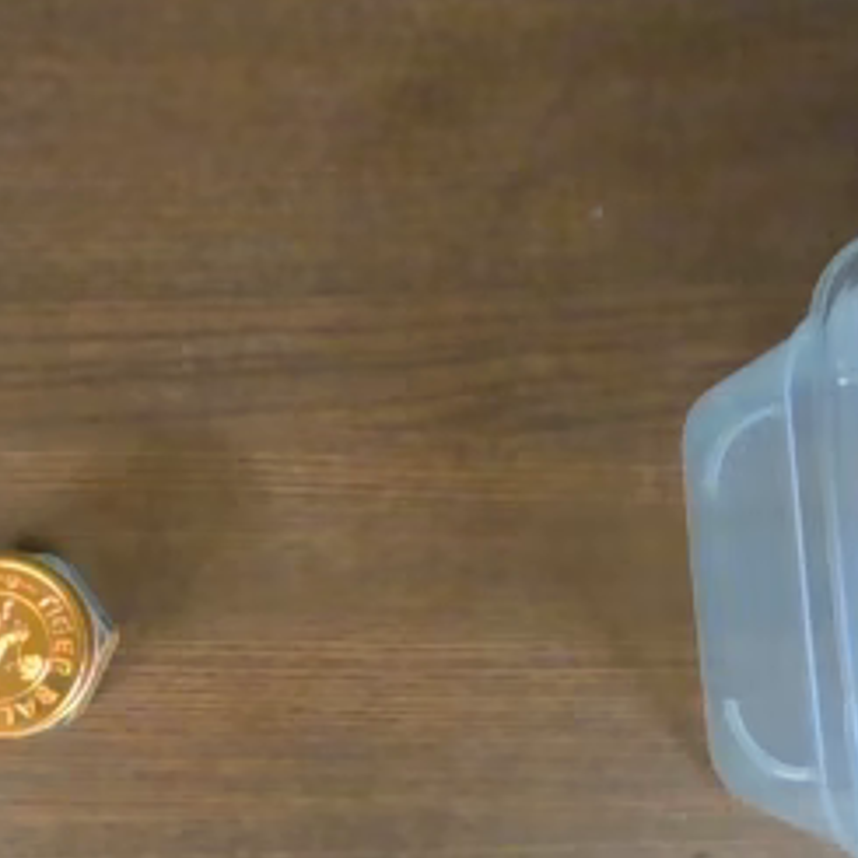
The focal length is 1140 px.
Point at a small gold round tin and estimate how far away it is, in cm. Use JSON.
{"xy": [8, 642], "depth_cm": 23.7}
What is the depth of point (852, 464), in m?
0.200
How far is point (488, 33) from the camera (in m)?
0.307
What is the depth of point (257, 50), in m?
0.303
